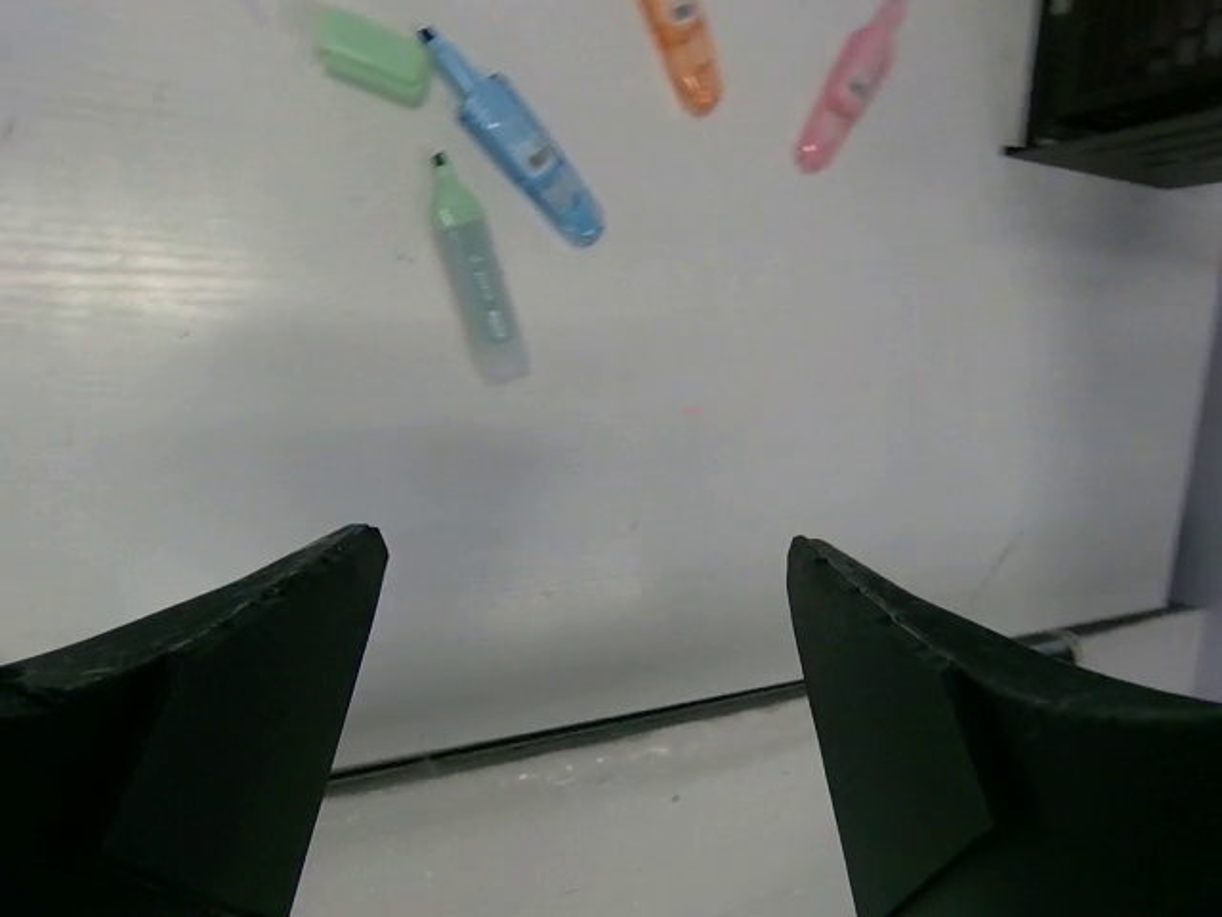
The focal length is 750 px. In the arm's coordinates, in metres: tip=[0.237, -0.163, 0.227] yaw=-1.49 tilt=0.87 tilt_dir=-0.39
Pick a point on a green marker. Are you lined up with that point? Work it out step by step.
Green marker: pixel (461, 224)
Going straight down, the gripper lands at: (375, 444)
Error right in the image ≈ 0.037 m
Error up in the image ≈ 0.096 m
Image right, in the arm's axes = (cos(yaw), sin(yaw)) = (cos(-1.49), sin(-1.49)) = (0.081, -0.997)
Image up, in the arm's axes = (-sin(yaw), cos(yaw)) = (0.997, 0.081)
Move = error right * image right + error up * image up = 0.037 * (0.081, -0.997) + 0.096 * (0.997, 0.081) = (0.099, -0.029) m
Target = tip + move = (0.237, -0.163) + (0.099, -0.029) = (0.336, -0.192) m
Length of the move = sqrt(0.099^2 + (-0.029)^2) = 0.103 m
Lined up (within 0.02 m)? 0.103 >= 0.02, so no
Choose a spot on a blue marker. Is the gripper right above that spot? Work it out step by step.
Blue marker: pixel (493, 113)
Going straight down, the gripper lands at: (375, 444)
Error right in the image ≈ 0.051 m
Error up in the image ≈ 0.144 m
Image right, in the arm's axes = (cos(yaw), sin(yaw)) = (cos(-1.49), sin(-1.49)) = (0.081, -0.997)
Image up, in the arm's axes = (-sin(yaw), cos(yaw)) = (0.997, 0.081)
Move = error right * image right + error up * image up = 0.051 * (0.081, -0.997) + 0.144 * (0.997, 0.081) = (0.148, -0.039) m
Target = tip + move = (0.237, -0.163) + (0.148, -0.039) = (0.385, -0.202) m
Length of the move = sqrt(0.148^2 + (-0.039)^2) = 0.153 m
Lined up (within 0.02 m)? 0.153 >= 0.02, so no
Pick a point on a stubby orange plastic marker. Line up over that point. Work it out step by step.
Stubby orange plastic marker: pixel (694, 56)
Going straight down, the gripper lands at: (375, 444)
Error right in the image ≈ 0.154 m
Error up in the image ≈ 0.187 m
Image right, in the arm's axes = (cos(yaw), sin(yaw)) = (cos(-1.49), sin(-1.49)) = (0.081, -0.997)
Image up, in the arm's axes = (-sin(yaw), cos(yaw)) = (0.997, 0.081)
Move = error right * image right + error up * image up = 0.154 * (0.081, -0.997) + 0.187 * (0.997, 0.081) = (0.199, -0.138) m
Target = tip + move = (0.237, -0.163) + (0.199, -0.138) = (0.436, -0.301) m
Length of the move = sqrt(0.199^2 + (-0.138)^2) = 0.242 m
Lined up already (within 0.02 m)? 0.242 >= 0.02, so no
